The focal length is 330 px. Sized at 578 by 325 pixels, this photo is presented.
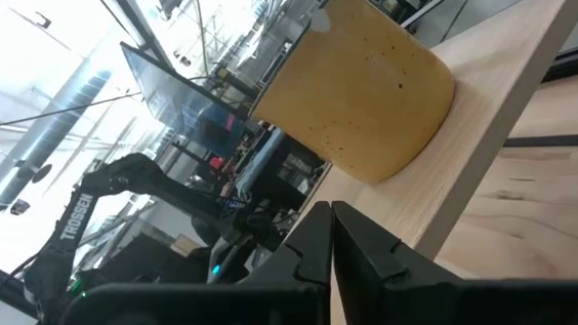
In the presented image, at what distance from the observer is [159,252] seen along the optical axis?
4130 mm

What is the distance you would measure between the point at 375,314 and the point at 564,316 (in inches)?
1.31

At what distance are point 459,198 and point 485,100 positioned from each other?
0.053m

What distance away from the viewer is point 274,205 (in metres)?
1.185

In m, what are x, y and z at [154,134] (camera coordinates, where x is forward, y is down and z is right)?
(4.161, -0.345, -1.672)

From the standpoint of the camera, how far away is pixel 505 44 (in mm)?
178

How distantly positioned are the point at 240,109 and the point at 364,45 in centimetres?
90.3

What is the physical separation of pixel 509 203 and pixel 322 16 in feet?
0.847

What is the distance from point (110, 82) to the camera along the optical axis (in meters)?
3.681

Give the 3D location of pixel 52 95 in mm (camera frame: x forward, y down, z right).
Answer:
(3601, -719, -2542)

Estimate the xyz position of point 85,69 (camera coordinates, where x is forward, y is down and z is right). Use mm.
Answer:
(3565, -998, -2173)

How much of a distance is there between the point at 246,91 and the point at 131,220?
3430 millimetres

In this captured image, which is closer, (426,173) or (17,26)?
(426,173)

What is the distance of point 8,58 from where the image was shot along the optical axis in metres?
3.048

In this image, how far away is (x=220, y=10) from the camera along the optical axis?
13.831ft

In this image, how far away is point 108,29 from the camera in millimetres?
3741

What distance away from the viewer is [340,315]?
16.7cm

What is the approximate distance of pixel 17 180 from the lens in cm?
342.5

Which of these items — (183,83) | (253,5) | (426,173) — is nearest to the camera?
(426,173)

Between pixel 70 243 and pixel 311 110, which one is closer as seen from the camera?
pixel 311 110

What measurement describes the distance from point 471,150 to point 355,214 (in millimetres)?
91

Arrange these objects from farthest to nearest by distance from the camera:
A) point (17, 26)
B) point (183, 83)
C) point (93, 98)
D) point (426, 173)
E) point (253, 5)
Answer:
point (253, 5)
point (93, 98)
point (17, 26)
point (183, 83)
point (426, 173)

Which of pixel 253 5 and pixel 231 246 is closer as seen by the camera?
pixel 231 246
